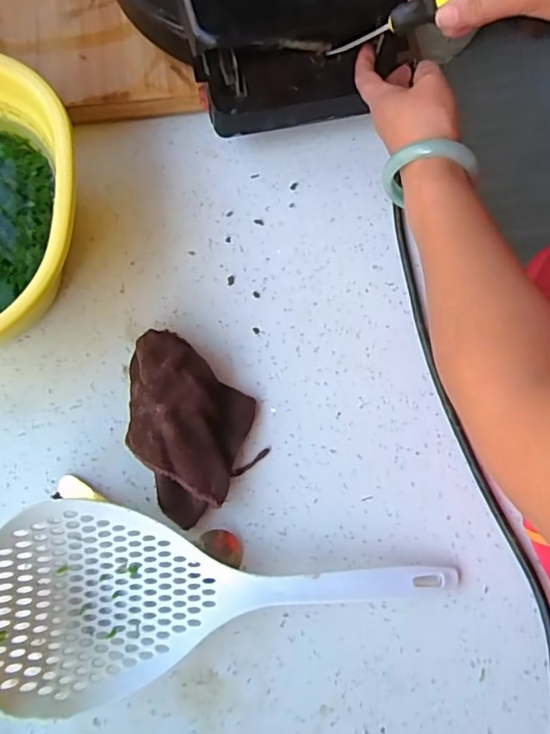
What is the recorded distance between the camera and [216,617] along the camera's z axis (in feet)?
1.20

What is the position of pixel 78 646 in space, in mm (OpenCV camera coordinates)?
(-145, 206, 370)

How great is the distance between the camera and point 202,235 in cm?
47.1

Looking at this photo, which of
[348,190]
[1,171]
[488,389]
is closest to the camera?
[488,389]

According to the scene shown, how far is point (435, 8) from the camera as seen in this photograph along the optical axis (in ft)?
1.12

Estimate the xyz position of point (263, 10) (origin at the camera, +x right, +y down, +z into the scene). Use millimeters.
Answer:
(-9, -263, 370)

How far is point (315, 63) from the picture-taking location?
427 mm

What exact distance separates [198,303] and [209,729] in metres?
0.33

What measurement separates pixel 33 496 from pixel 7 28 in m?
0.45

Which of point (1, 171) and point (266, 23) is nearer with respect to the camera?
point (266, 23)

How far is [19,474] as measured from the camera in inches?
16.09

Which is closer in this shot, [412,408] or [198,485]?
[198,485]

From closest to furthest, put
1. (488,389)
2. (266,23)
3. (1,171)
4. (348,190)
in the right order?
(488,389) < (266,23) < (1,171) < (348,190)

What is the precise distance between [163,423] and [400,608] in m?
0.23

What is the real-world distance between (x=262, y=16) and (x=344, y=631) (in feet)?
1.54

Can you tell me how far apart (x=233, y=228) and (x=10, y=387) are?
0.24 m

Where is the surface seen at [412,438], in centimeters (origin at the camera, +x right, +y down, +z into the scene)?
(11.7, 6.0, 42.4)

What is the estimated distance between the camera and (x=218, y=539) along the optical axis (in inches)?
15.52

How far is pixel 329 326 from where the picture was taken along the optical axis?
1.472 feet

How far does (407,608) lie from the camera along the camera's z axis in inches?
15.32

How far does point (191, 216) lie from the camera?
0.48m

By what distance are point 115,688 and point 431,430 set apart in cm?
30.8

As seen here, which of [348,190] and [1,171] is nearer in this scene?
[1,171]
